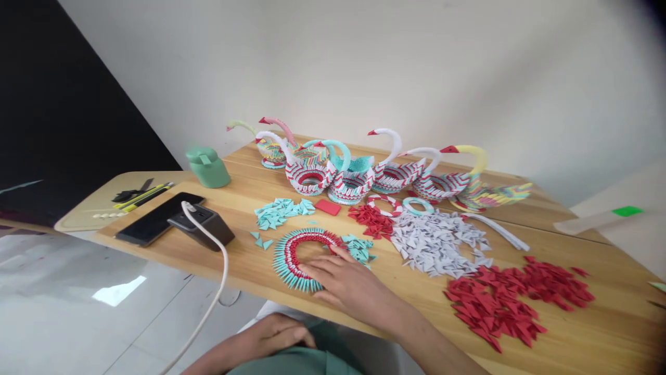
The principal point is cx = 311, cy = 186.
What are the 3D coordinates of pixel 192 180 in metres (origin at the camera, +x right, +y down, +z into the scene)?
(-0.362, -0.023, 0.499)

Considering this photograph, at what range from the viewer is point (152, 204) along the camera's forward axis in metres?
0.40

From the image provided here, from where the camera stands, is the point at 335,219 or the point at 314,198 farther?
the point at 314,198

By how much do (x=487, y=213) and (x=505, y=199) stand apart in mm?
78

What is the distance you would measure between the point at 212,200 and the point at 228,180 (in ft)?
0.30

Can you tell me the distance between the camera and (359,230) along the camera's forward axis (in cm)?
39.1

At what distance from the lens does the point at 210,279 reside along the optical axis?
29.0 cm

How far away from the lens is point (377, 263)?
1.095 feet

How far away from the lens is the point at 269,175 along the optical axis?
537mm

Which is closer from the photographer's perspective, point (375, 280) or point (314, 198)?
point (375, 280)

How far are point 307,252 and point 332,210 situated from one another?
0.487 ft

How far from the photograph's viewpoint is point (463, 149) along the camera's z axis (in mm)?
417

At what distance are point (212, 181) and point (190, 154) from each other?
10.0cm

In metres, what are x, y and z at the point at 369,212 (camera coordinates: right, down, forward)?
(0.149, 0.086, 0.417)

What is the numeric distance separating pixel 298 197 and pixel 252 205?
0.12m

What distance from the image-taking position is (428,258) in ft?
1.13

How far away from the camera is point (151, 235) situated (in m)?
0.34

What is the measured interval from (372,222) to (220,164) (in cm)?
43.3

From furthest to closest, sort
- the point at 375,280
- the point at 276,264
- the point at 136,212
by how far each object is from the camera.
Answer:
1. the point at 136,212
2. the point at 276,264
3. the point at 375,280

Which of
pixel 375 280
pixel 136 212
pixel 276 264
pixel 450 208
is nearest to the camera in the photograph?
pixel 375 280

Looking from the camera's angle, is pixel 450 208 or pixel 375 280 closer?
pixel 375 280

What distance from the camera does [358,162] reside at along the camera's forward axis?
1.783 feet

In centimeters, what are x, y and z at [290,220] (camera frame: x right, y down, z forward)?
(-4.9, 10.8, 39.9)
